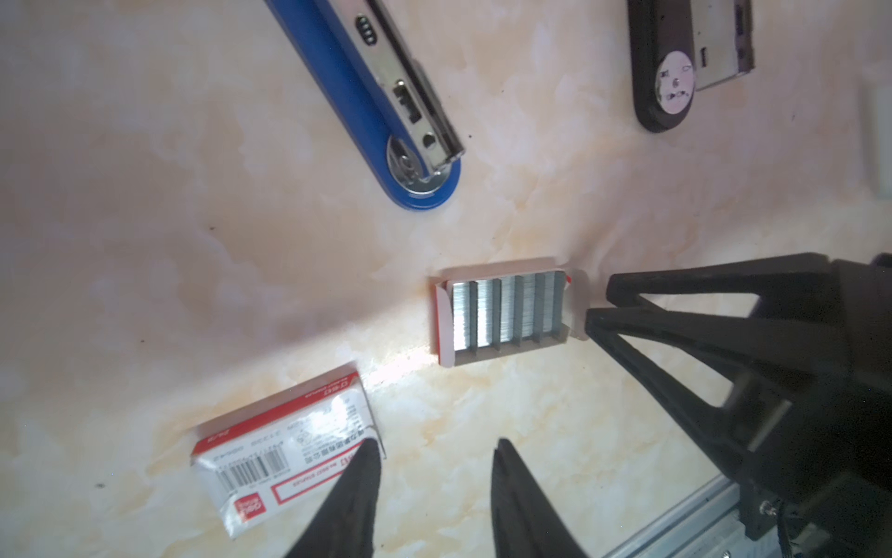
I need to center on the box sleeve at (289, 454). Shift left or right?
Should be left.
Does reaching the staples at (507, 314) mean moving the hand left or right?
Looks like right.
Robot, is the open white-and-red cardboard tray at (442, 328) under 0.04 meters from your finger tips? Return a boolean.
False
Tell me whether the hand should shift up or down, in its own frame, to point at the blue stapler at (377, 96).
It's up.
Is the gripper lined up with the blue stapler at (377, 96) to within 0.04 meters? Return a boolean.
False
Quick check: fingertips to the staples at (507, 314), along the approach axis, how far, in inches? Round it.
Around 3 inches to go.
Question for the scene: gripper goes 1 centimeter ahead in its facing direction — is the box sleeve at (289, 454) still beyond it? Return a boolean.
True
